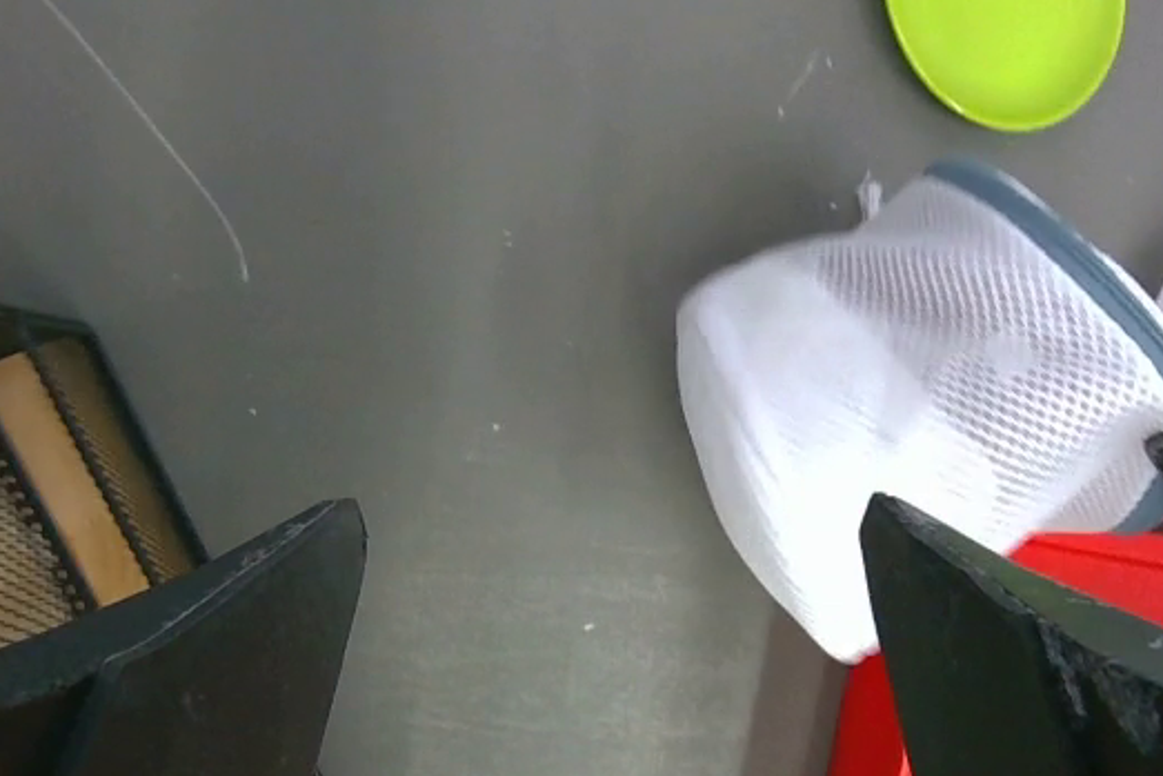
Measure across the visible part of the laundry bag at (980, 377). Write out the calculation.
Physical span: about 15.2 cm
Endpoints: (717, 508), (1147, 294)
Span in the image = sqrt((1147 - 717)^2 + (508 - 294)^2) = 480 px
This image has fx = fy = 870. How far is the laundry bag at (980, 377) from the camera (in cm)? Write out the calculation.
Distance = focal length * physical span / span in the image = 870 * 15.2 / 480 = 27.6 cm
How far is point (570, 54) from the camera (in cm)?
40.4
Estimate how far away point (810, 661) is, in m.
0.455
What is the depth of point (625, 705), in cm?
42.8
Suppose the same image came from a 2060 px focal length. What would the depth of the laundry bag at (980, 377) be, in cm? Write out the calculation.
Distance = focal length * physical span / span in the image = 2060 * 15.2 / 480 = 65.2 cm
